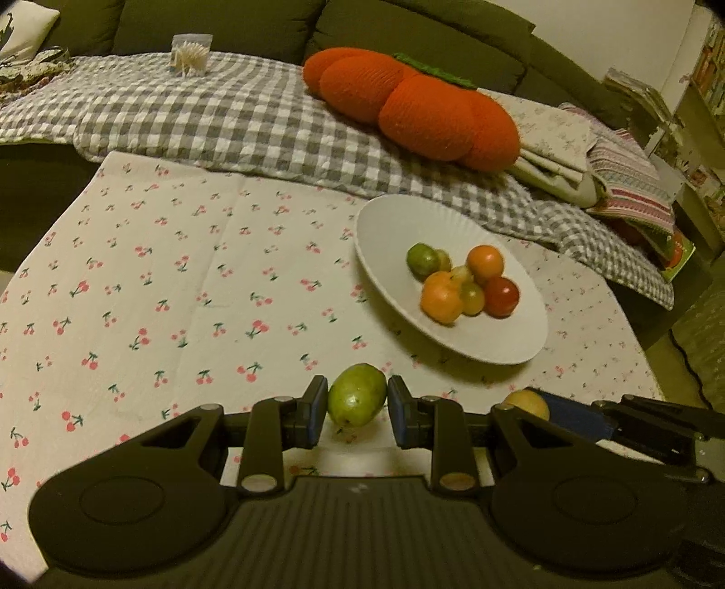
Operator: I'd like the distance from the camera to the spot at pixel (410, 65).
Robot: 40.7 centimeters.
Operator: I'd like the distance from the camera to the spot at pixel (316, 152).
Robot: 37.1 centimeters.
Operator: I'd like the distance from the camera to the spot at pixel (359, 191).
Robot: 38.8 centimeters.
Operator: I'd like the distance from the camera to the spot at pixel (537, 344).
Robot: 26.8 centimeters.
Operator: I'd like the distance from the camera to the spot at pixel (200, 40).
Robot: 38.5 centimeters.
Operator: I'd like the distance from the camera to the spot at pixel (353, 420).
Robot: 15.0 centimeters.
